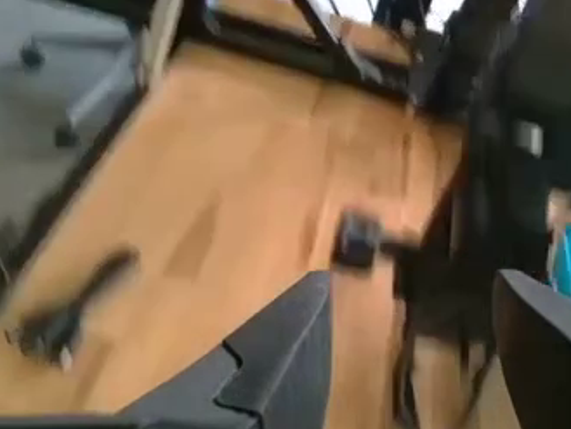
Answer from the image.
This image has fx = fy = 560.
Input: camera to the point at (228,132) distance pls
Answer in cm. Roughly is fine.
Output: 66 centimeters
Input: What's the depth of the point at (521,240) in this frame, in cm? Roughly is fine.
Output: 29 centimeters
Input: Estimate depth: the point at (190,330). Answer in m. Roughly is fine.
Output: 0.49 meters
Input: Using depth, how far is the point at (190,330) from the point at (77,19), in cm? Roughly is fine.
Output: 201 centimeters
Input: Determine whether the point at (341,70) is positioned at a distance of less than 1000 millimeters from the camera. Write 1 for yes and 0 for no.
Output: 1
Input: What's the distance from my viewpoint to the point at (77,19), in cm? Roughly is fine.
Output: 219 centimeters
